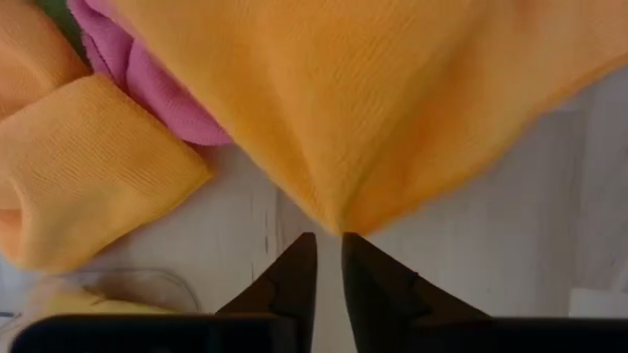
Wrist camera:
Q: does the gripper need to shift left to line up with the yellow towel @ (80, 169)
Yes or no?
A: yes
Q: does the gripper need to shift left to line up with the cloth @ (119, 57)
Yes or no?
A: yes
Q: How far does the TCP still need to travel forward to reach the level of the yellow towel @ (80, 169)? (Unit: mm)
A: 67
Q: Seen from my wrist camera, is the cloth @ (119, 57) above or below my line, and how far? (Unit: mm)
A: up by 61
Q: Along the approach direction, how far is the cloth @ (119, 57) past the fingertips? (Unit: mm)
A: 78
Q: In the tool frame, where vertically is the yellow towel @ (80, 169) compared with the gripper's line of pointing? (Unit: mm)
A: up by 8
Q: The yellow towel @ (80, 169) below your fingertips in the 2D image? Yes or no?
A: no
